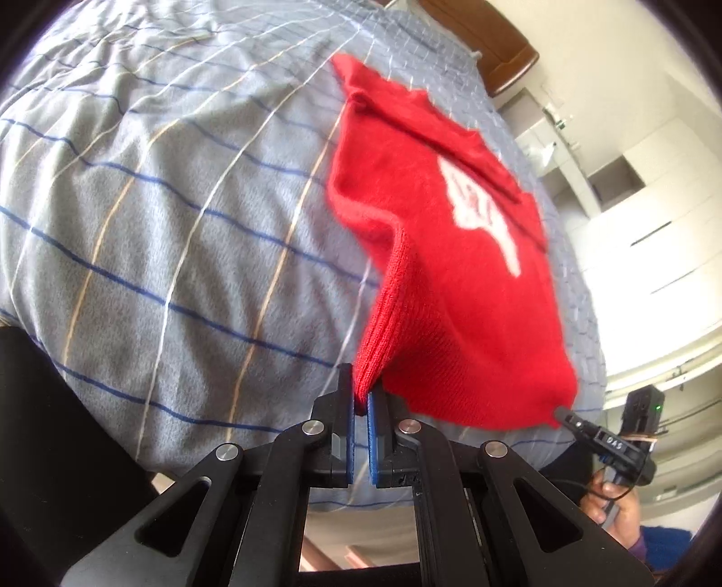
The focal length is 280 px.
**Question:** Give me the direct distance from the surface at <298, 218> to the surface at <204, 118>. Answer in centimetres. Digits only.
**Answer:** 9.8

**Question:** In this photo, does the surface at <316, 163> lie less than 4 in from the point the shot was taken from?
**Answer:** no

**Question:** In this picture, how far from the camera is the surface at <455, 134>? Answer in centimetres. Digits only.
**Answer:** 35.6

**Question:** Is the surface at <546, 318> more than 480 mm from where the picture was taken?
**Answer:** no

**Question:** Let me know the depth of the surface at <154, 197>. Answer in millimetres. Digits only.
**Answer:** 105

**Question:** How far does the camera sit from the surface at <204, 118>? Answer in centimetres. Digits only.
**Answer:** 13.1

